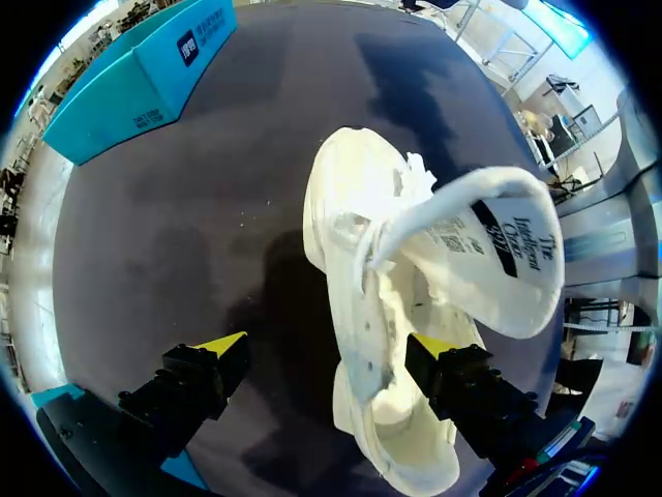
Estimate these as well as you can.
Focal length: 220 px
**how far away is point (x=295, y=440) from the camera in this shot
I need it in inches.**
6.3 in from the camera.

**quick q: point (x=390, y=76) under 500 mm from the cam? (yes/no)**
Yes

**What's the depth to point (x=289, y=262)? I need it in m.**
Estimated at 0.190 m.

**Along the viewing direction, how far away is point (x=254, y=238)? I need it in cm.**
The camera is 19.0 cm from point (x=254, y=238).

